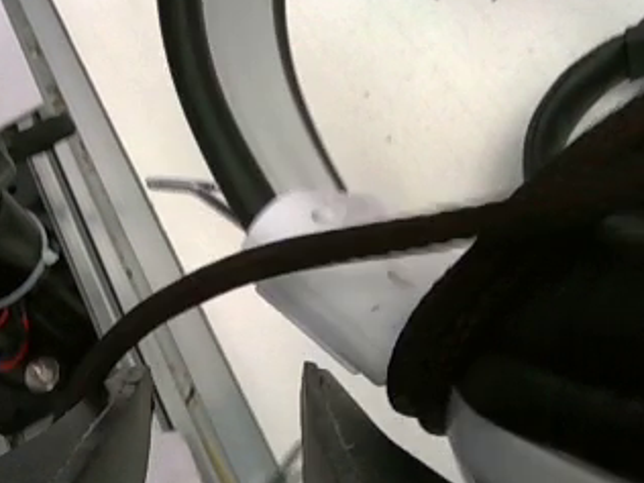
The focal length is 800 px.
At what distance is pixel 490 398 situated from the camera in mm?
97

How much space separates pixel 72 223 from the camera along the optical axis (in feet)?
1.539

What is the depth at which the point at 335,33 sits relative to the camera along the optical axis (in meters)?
0.493

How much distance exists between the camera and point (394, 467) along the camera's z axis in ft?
0.308

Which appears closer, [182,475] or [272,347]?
[182,475]

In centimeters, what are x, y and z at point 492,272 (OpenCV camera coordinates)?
(2.0, 0.4, 9.6)

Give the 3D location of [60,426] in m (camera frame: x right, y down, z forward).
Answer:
(-0.036, 0.025, 0.105)

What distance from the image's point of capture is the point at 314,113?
46.8 cm

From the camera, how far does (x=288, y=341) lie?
402 mm

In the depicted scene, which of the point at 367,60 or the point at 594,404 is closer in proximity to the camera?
the point at 594,404

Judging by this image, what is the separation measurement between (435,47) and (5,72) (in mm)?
287

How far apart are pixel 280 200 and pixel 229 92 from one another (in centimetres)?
2.3

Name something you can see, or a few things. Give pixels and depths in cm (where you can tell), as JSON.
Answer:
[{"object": "white ear cup", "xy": [361, 284], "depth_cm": 11.7}, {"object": "thin black cable", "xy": [276, 259]}]

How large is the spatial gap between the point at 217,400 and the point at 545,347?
325 mm

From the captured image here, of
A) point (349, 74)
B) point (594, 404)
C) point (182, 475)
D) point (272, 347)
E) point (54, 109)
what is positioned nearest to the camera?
point (594, 404)

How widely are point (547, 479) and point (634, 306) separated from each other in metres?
0.021

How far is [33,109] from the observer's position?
51.7 centimetres

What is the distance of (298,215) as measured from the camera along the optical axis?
0.407 ft
